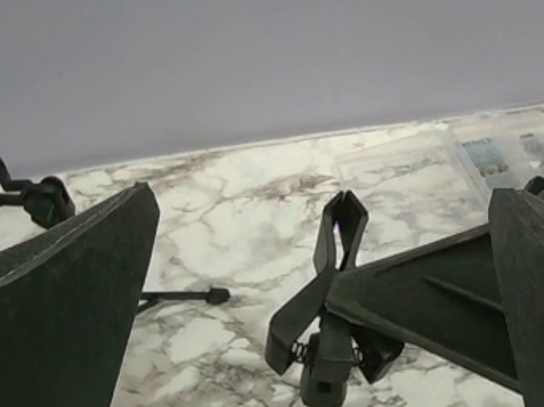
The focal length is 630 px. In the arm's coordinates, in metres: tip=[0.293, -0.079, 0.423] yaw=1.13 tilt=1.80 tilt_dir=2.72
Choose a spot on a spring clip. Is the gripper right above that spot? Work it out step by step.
Spring clip: at (327, 281)
Spot straight below the gripper: below the image
Error right in the image ≈ 0.002 m
Error up in the image ≈ 0.055 m
Image right, in the arm's axes = (cos(yaw), sin(yaw)) = (cos(1.13), sin(1.13)) = (0.427, 0.904)
Image up, in the arm's axes = (-sin(yaw), cos(yaw)) = (-0.904, 0.427)
Move = error right · image right + error up · image up = 0.002 · (0.427, 0.904) + 0.055 · (-0.904, 0.427) = (-0.049, 0.025) m
Goal = tip + move = (0.293, -0.079) + (-0.049, 0.025) = (0.244, -0.054) m
Distance to move = √((-0.049)² + 0.025²) = 0.055 m
Lined up (within 0.02 m)? 0.055 ≥ 0.02, so no
